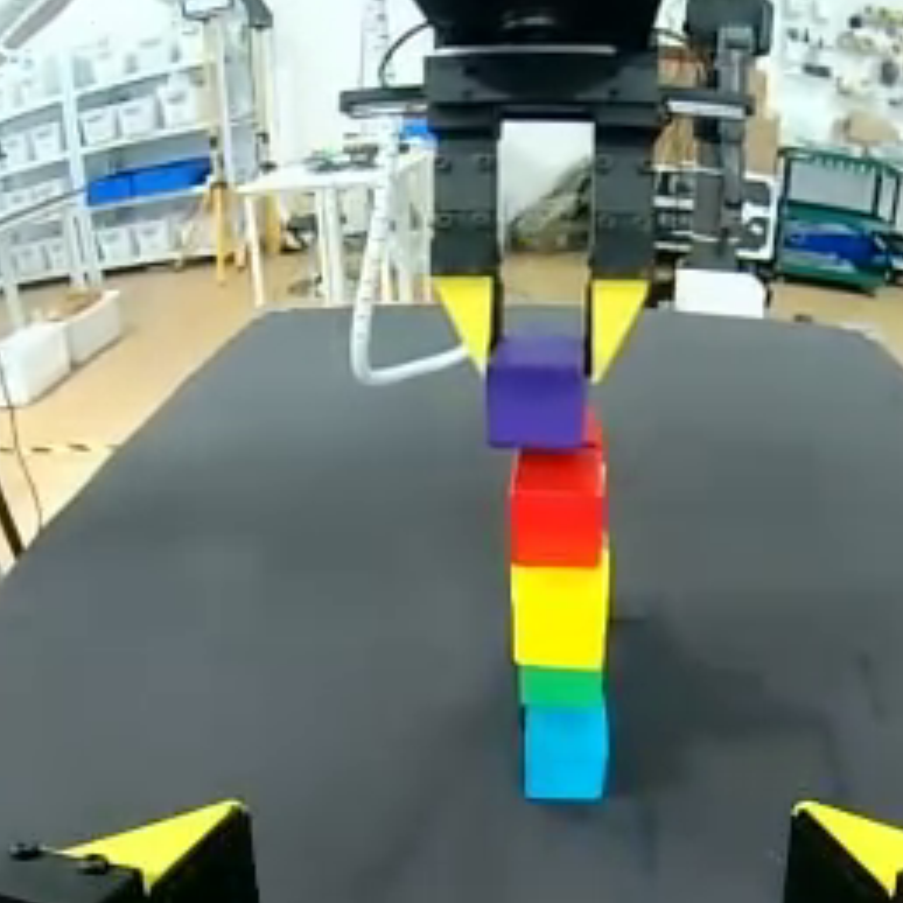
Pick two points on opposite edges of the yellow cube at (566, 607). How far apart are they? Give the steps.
Actual size: about 3.1 cm
Endpoints: (512, 607), (607, 607)
Size in pixels = 607 - 512 = 95 px
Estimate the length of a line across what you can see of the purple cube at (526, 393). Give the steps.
Actual size: about 3.1 cm
Endpoints: (488, 393), (586, 393)
Size in pixels = 586 - 488 = 98 px
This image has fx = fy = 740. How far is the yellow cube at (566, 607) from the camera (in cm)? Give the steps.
Depth = focal length * actual size / size in pixels = 740 * 3.1 / 95 = 24.1 cm
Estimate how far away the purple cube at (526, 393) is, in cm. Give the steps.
Depth = focal length * actual size / size in pixels = 740 * 3.1 / 98 = 23.4 cm
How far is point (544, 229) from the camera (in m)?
3.909
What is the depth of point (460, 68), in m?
0.198
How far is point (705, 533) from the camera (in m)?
0.422
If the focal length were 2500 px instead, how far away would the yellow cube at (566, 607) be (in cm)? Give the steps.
Depth = focal length * actual size / size in pixels = 2500 * 3.1 / 95 = 81.6 cm
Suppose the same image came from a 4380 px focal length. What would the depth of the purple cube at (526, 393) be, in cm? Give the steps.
Depth = focal length * actual size / size in pixels = 4380 * 3.1 / 98 = 138.6 cm
